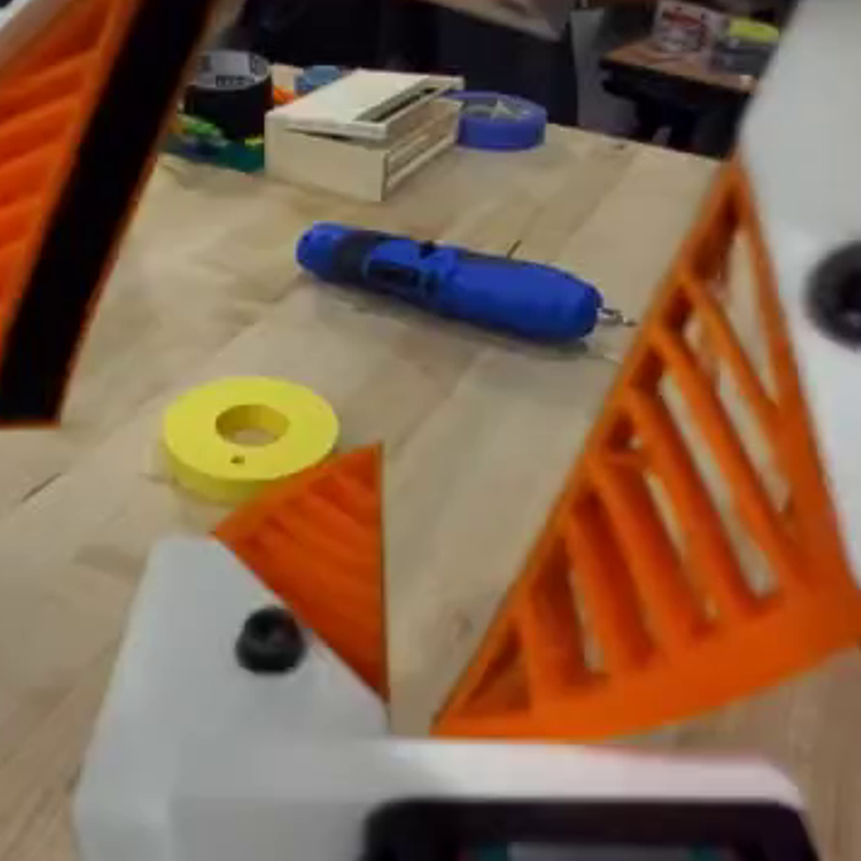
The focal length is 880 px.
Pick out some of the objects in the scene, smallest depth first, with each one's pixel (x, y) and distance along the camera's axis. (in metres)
- yellow ring: [224, 440], 0.437 m
- blue electric screwdriver: [537, 301], 0.546 m
- small wooden crate: [362, 134], 0.720 m
- black tape roll: [231, 90], 0.779 m
- blue tape roll: [488, 120], 0.862 m

